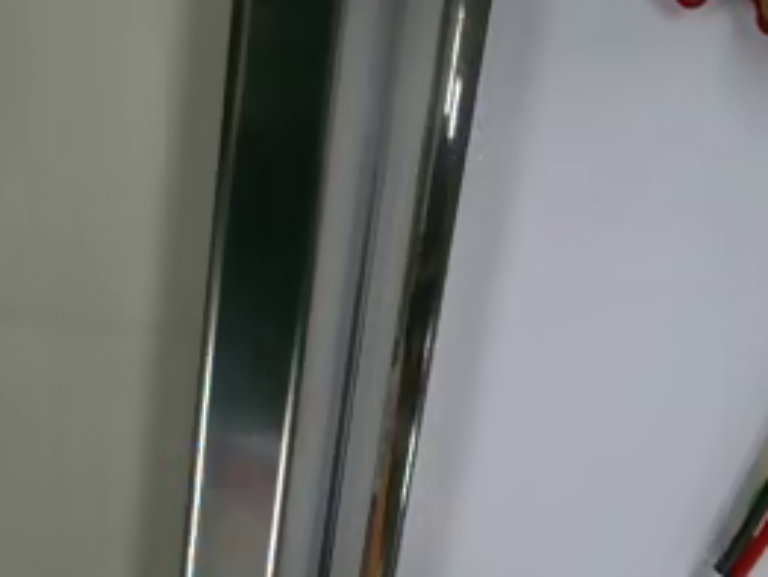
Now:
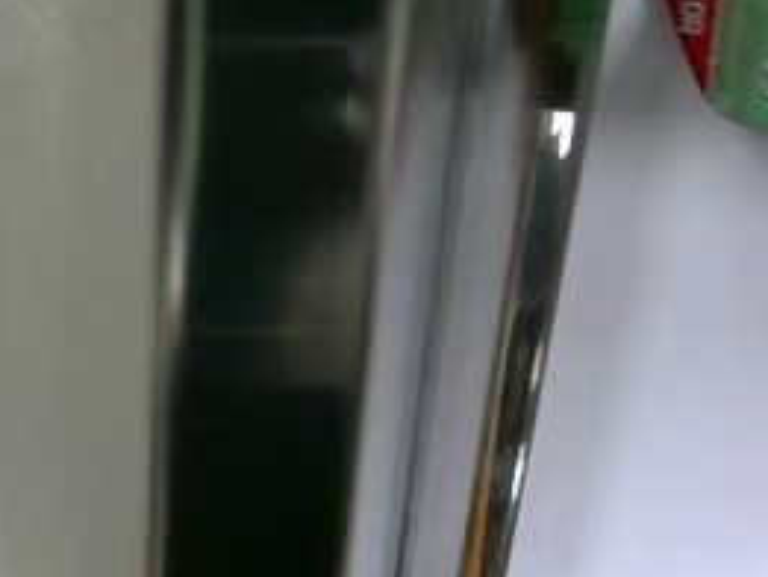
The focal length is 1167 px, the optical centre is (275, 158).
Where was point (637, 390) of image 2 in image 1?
[545, 61]
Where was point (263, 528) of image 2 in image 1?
[306, 34]
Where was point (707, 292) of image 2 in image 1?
out of view
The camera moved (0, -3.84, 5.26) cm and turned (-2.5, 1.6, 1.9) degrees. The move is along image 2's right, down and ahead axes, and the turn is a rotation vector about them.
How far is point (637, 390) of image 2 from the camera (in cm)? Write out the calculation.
Match in image 1: (545, 61)
Lens distortion: small
Without the rotation = (545, 61) rotated by (2.5, -1.6, -1.9) degrees = (508, 2)
Parallax in y = 2 - 390 = -388 px
Pixels from centre = 2 - 158 = -156 px
Depth = (focal length * move down - pixels from centre * move ahead) / parallax = (1167 * (-3.84) - (-156) * 5.26) / (-388) = (-4481.28 - (-820.56)) / (-388) = -3660.72 / (-388) = 9.4 cm
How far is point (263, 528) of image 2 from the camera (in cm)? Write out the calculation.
Match in image 1: (306, 34)
Lens distortion: small
Without the rotation = (306, 34) rotated by (2.5, -1.6, -1.9) degrees = (268, -18)
Parallax in y = -18 - 528 = -546 px
Pixels from centre = -18 - 158 = -176 px
Depth = (focal length * move down - pixels from centre * move ahead) / parallax = (1167 * (-3.84) - (-176) * 5.26) / (-546) = (-4481.28 - (-925.76)) / (-546) = -3555.52 / (-546) = 6.5 cm
